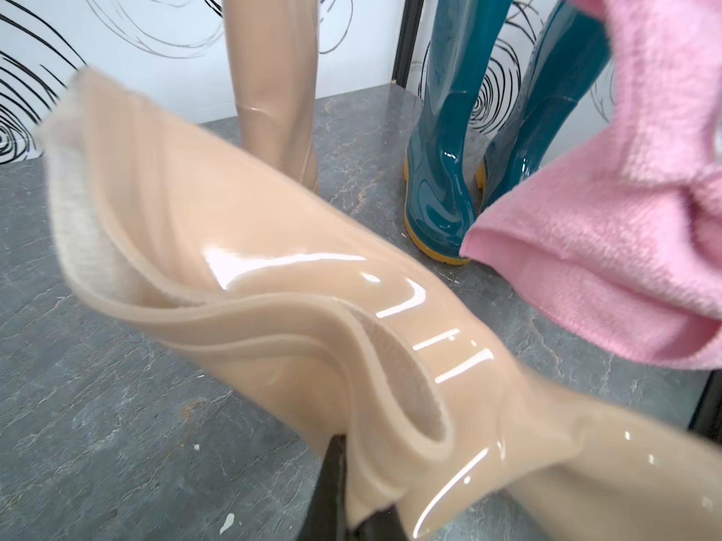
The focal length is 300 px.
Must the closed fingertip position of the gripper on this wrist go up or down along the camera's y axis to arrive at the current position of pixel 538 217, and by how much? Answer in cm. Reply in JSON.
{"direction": "up", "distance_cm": 7.7}

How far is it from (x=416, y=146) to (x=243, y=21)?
0.287 meters

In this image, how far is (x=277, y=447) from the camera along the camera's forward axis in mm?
232

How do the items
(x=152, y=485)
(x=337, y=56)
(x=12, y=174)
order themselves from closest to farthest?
(x=152, y=485)
(x=12, y=174)
(x=337, y=56)

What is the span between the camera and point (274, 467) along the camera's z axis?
224 mm

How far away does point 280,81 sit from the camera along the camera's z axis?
0.241 meters

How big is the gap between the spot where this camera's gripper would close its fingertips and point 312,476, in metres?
0.162

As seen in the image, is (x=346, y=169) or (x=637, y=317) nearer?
(x=637, y=317)

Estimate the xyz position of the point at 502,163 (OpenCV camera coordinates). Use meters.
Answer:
(0.185, -0.131, 0.403)

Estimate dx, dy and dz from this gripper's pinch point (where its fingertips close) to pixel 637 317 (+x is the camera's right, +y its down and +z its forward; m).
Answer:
(0.133, -0.031, 0.051)

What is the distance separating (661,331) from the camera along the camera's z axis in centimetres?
14.2

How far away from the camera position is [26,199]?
35.9cm

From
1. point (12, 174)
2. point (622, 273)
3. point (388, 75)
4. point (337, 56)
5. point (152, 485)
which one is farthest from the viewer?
point (388, 75)

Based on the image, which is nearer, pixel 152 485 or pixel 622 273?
pixel 622 273

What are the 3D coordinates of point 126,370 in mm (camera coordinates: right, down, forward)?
(-200, 80, 252)

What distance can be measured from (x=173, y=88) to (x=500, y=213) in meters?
0.566

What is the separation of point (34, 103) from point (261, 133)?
1.345 feet

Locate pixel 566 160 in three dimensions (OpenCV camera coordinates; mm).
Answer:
(104, -53, 158)

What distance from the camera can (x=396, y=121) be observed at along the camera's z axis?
24.17 inches

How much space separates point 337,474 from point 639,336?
0.520 ft

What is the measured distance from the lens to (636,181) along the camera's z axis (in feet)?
0.396

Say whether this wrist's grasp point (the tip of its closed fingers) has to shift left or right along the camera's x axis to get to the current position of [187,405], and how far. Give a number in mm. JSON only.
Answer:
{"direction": "left", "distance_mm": 139}

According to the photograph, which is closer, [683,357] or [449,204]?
[683,357]

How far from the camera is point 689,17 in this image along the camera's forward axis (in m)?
0.106

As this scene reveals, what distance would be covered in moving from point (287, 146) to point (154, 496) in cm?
28.0

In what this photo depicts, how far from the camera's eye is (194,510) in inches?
7.95

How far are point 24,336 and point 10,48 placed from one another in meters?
0.368
